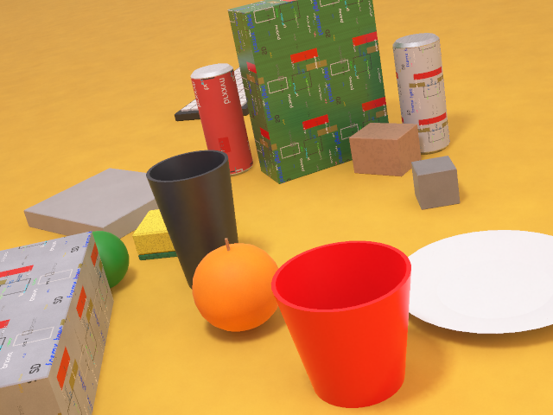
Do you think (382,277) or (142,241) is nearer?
(382,277)

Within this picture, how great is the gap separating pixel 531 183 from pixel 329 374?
14.88 inches

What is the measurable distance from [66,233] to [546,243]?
0.524m

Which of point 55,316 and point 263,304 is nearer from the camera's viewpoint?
point 55,316

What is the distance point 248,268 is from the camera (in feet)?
1.851

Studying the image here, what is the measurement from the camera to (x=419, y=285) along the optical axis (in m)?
0.588

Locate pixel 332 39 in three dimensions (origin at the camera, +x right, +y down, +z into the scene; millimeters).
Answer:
(64, -192, 844)

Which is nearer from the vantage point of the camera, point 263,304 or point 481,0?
point 263,304

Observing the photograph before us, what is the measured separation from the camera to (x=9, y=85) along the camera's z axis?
183.4 cm

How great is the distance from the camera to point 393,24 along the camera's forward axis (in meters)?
1.627

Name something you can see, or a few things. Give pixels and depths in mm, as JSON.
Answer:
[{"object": "cup", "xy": [350, 338], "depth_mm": 450}]

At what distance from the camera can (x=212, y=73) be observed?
0.878 meters

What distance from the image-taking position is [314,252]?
51.8 centimetres

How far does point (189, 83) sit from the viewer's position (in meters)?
1.468

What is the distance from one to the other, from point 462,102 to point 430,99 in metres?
0.206

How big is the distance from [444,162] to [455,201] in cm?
4.0

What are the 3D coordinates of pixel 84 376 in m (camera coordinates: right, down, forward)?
(-0.138, 0.121, 0.530)

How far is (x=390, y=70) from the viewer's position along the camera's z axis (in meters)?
1.267
